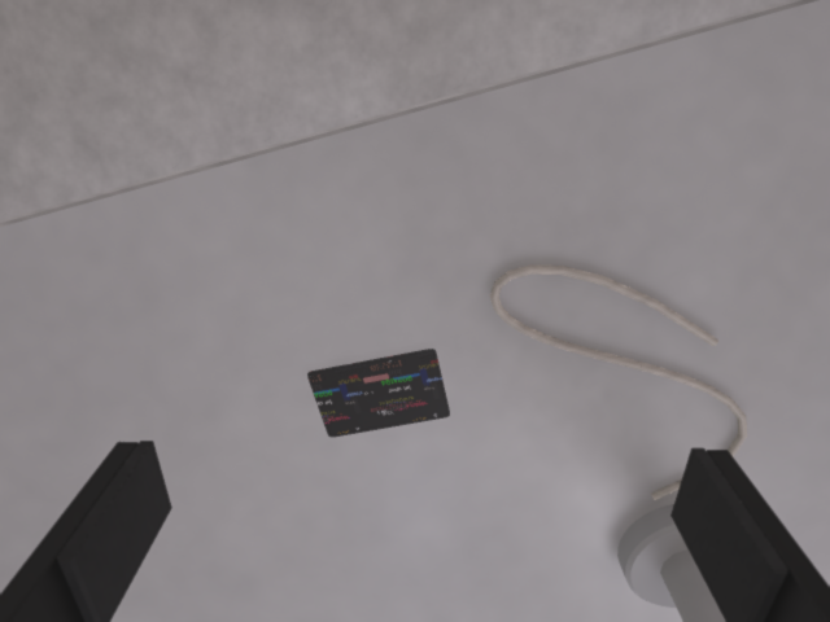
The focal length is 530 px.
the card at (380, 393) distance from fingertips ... 0.26 m
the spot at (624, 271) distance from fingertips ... 0.26 m
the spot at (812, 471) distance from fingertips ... 0.41 m
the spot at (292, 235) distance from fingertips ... 0.23 m
